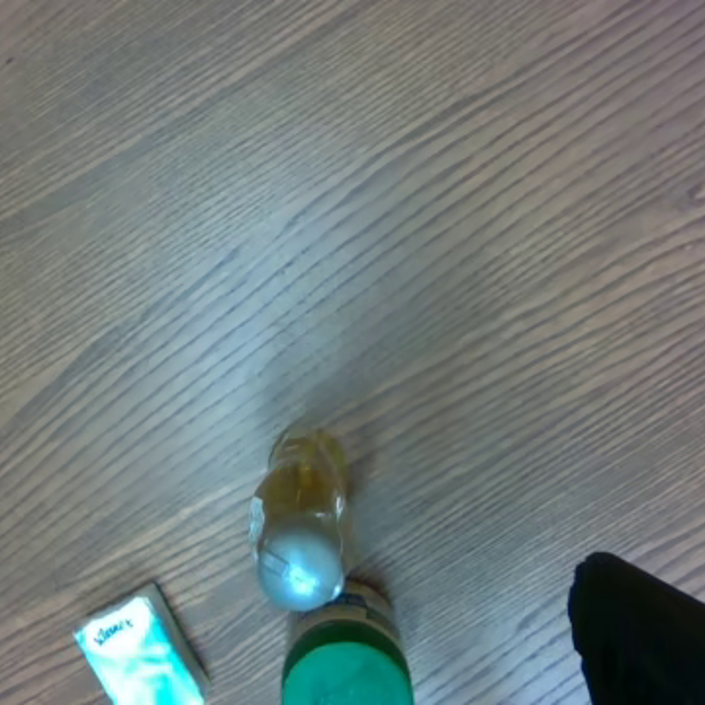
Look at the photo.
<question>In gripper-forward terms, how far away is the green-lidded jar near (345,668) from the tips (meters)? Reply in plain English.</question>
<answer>The approach-axis offset between the TCP and the green-lidded jar near (345,668) is 0.144m.</answer>
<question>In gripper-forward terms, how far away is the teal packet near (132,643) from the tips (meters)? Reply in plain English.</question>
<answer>The approach-axis offset between the TCP and the teal packet near (132,643) is 0.198m.</answer>
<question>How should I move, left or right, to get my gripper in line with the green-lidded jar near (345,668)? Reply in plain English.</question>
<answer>The side of the gripper that the green-lidded jar near (345,668) is on is the right.</answer>
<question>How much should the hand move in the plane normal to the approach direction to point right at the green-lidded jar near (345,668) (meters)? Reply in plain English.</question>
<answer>The sideways and vertical offset from the gripper's axis to the green-lidded jar near (345,668) is 0.036m right and 0.198m down.</answer>
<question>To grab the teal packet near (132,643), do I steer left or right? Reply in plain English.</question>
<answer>Aligning the TCP with the teal packet near (132,643) requires a shift to the left.</answer>
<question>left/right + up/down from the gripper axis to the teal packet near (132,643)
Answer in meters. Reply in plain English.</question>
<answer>To line the gripper up with the teal packet near (132,643) in its own frame, it should move 0.083m left and 0.244m down.</answer>
